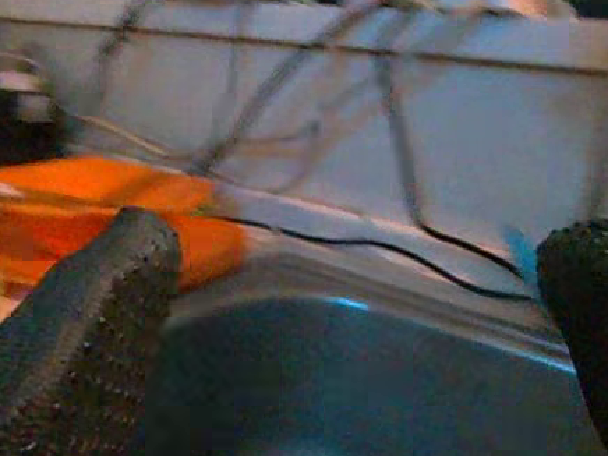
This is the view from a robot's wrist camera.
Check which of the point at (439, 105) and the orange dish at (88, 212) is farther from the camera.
The point at (439, 105).
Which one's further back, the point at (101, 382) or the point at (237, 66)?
The point at (237, 66).
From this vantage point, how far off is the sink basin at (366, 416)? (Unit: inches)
18.3 inches.
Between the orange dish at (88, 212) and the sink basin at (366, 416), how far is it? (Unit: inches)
10.6 inches.
